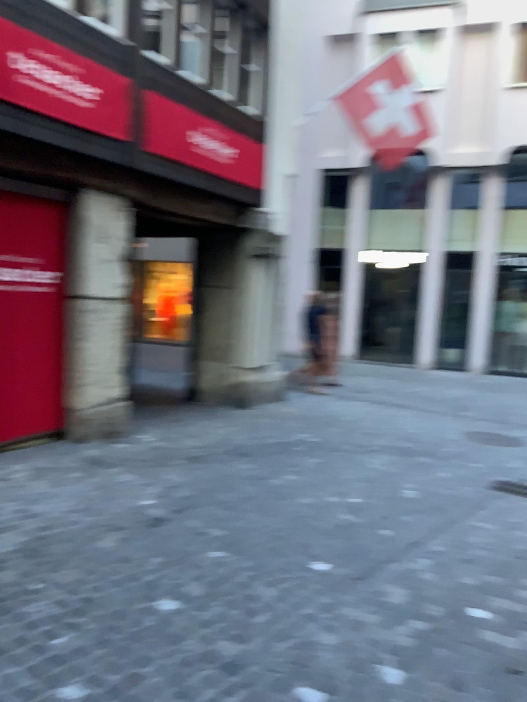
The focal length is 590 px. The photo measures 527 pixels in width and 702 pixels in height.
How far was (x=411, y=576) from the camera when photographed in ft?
10.5

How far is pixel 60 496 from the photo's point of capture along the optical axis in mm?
3910

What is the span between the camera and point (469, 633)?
2627 millimetres

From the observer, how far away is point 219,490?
436 cm

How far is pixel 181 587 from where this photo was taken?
2812 mm

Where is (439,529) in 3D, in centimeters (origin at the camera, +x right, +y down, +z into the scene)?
(120, 126, 400)

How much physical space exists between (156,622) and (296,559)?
1020mm

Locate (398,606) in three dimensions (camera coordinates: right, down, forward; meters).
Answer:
(0.65, 1.27, 2.84)

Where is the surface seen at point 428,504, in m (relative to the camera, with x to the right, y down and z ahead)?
(1.27, 1.24, 4.51)

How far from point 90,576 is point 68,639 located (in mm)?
535

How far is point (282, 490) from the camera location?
452cm

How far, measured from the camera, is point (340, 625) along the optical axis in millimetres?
2611

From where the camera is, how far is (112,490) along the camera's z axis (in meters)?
4.11

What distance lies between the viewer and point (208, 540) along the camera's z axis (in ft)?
11.2
